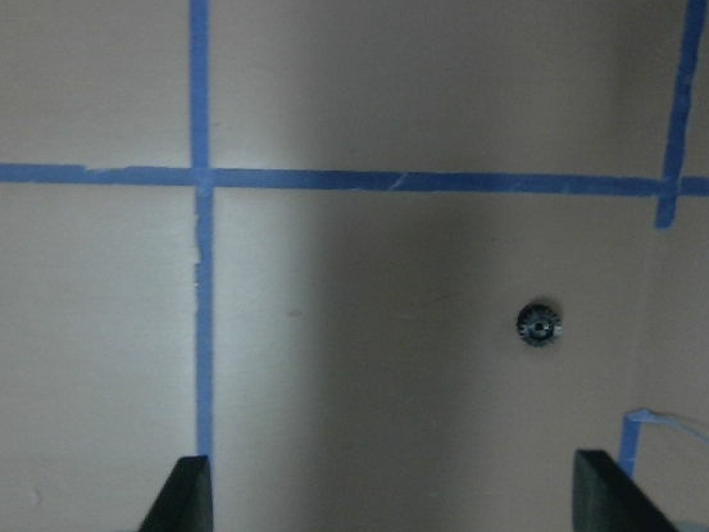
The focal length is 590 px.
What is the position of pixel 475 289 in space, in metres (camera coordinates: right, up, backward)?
(0.065, -0.012, -0.322)

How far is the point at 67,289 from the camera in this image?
32.9cm

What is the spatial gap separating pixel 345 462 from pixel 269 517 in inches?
2.31

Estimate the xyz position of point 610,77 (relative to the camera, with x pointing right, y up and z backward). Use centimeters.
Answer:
(12.7, 9.4, -29.6)

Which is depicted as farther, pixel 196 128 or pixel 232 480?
pixel 232 480

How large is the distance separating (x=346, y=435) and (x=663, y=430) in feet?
0.58

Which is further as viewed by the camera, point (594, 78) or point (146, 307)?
point (146, 307)

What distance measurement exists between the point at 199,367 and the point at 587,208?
0.23 meters

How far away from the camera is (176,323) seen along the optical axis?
33.2 cm

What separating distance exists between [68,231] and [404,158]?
0.19m

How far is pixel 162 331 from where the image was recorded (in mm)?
333

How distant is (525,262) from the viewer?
0.32 m

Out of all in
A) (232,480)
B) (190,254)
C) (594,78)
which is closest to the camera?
(594,78)

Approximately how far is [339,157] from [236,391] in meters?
0.14

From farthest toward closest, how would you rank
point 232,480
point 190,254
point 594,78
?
point 232,480
point 190,254
point 594,78

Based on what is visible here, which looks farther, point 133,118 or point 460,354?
point 460,354

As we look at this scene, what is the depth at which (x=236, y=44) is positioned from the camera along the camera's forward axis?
0.976 ft

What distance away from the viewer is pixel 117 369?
339 mm

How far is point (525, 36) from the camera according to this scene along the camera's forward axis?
0.960 ft

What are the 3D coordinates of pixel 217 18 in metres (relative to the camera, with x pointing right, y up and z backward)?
(-0.069, 0.125, -0.295)

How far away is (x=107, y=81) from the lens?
0.30 meters

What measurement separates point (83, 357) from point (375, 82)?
223mm

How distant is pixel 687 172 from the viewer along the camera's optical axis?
12.01 inches
